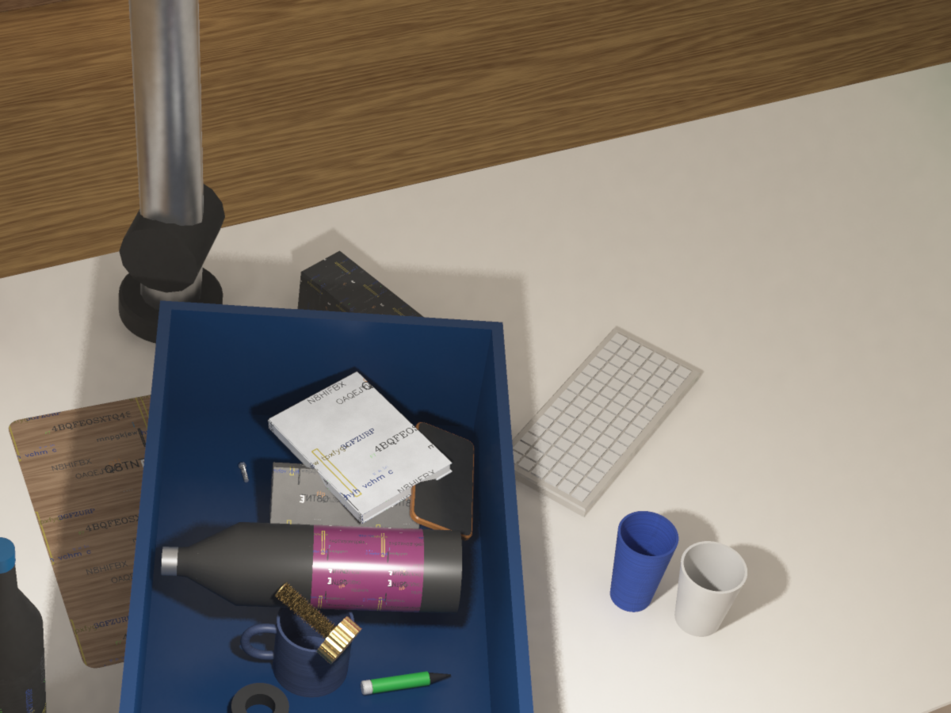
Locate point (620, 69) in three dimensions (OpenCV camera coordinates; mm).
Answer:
(311, -617, 4276)

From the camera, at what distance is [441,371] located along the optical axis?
2381 mm

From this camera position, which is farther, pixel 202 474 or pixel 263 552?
pixel 202 474

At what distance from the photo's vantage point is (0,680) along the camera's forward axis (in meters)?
1.92

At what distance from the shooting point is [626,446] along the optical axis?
2.45 m

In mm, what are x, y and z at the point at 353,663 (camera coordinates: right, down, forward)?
(-134, 335, 2172)

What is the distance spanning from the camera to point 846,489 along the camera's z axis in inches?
96.90

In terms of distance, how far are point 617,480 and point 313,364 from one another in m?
0.40

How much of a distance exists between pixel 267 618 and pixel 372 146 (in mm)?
1912

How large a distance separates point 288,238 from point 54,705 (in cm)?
80.1

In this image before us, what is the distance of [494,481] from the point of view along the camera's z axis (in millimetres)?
2237

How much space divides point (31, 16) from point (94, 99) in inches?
12.07

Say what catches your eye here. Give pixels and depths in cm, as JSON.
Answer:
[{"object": "bolt", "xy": [332, 634], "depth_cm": 202.0}, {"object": "marker", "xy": [400, 682], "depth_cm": 214.5}]

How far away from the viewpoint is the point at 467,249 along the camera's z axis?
2.69 metres

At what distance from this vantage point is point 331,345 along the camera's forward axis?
234.2cm

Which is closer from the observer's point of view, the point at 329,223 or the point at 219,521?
the point at 219,521

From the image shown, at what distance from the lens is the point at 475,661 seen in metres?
2.19
